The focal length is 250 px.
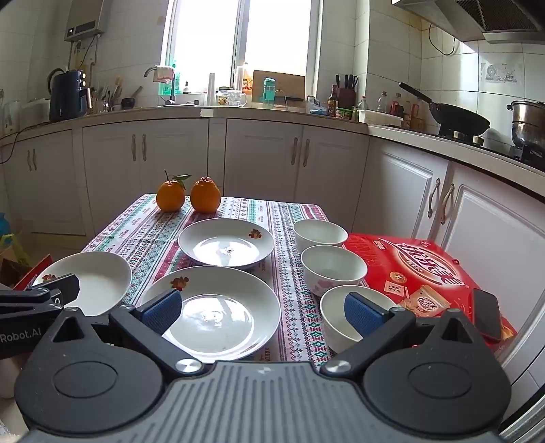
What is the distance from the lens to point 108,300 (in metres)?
0.32

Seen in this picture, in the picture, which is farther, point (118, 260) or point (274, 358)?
point (118, 260)

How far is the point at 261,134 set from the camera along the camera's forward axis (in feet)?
3.88

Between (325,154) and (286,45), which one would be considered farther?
(286,45)

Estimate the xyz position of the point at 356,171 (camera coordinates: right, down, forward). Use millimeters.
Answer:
(506, -343, 1296)

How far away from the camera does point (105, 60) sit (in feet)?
4.03

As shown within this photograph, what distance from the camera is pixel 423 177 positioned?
31.15 inches

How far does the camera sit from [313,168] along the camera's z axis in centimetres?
128.1

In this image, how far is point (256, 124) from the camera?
1158mm

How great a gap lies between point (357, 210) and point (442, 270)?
0.92 meters

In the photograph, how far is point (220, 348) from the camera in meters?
0.28

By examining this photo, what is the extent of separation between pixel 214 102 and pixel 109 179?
0.81m

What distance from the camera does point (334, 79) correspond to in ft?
4.88

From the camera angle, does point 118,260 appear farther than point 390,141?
No

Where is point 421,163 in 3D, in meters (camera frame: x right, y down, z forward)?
(0.597, -0.265, 0.798)

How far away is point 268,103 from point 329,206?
2.316 feet

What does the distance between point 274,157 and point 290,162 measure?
87 millimetres

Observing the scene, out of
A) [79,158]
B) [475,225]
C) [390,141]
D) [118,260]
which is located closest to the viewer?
[118,260]

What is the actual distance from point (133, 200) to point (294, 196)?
2.923 ft

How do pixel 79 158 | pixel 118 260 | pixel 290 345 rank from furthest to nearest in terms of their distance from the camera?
pixel 79 158, pixel 118 260, pixel 290 345

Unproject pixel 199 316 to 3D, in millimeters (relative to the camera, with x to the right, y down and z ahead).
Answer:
(-87, 112, 325)

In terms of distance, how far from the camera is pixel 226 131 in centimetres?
116.3

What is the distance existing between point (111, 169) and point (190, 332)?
48.94 inches
